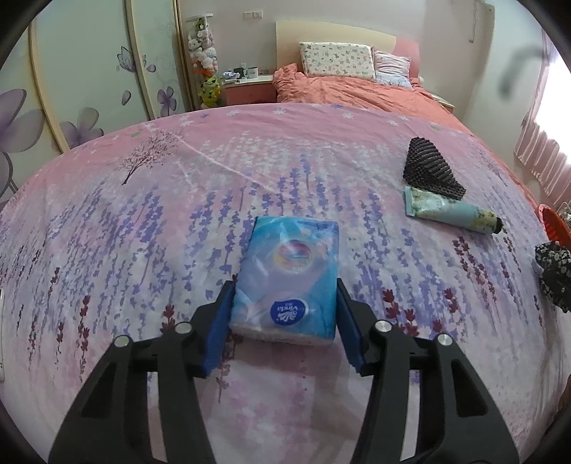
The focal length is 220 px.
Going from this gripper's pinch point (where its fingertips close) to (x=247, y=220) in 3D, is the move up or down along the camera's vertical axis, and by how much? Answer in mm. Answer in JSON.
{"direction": "up", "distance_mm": 45}

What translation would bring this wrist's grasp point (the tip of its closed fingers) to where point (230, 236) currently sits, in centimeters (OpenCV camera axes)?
(-3.8, -3.2, 2.3)

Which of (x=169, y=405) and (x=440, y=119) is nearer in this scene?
(x=169, y=405)

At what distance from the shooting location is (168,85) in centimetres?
126.5

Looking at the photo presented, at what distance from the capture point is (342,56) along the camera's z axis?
136.1cm

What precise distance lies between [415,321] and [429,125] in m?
0.382

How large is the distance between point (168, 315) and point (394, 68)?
2.319 meters

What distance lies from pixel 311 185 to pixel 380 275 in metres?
0.097

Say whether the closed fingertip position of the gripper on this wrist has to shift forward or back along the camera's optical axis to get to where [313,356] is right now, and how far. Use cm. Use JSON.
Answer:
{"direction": "back", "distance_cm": 2.7}

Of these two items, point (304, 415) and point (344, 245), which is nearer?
point (304, 415)

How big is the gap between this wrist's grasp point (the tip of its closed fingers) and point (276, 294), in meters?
0.028

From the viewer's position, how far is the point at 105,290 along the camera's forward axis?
12.2cm

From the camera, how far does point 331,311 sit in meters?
0.098

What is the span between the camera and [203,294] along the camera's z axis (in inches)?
4.93

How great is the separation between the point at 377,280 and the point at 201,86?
7.072 feet

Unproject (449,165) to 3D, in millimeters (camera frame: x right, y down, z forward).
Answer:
(225, -92, 224)

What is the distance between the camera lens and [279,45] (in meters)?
1.384

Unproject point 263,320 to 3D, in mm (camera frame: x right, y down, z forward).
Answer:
(-9, 40, 95)

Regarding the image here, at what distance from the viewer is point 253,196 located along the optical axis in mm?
179

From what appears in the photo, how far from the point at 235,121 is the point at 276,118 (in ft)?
0.194

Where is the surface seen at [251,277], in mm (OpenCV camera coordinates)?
(-16, 22, 110)

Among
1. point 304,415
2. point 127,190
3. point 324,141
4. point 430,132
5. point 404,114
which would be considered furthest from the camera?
point 404,114

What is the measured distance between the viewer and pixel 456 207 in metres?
0.151

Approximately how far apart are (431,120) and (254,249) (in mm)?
1486

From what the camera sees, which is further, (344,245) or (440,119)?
(440,119)

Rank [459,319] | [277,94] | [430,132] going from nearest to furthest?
[459,319]
[430,132]
[277,94]

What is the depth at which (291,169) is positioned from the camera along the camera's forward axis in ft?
0.665
